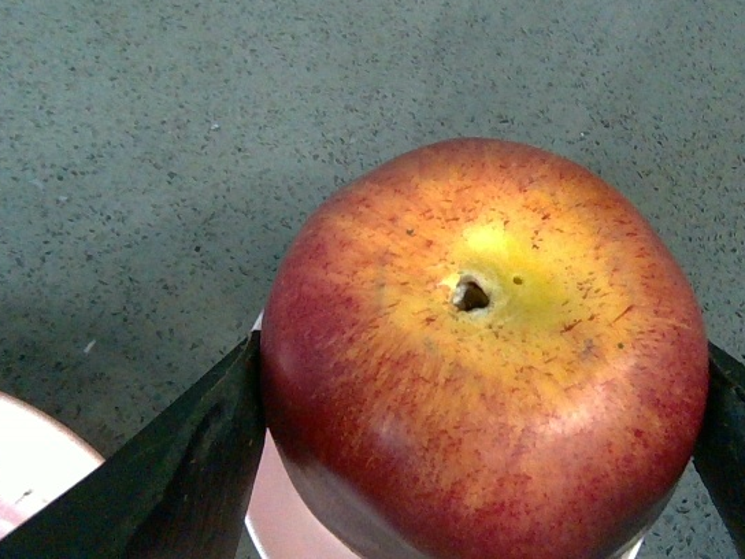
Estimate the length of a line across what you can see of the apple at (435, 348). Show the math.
Physical span: about 6.7 cm
Endpoints: (262, 348), (707, 348)
Span in the image = 707 - 262 = 445 px
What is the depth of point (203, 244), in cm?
20.9
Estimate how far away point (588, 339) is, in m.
0.073
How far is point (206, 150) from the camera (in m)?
0.230
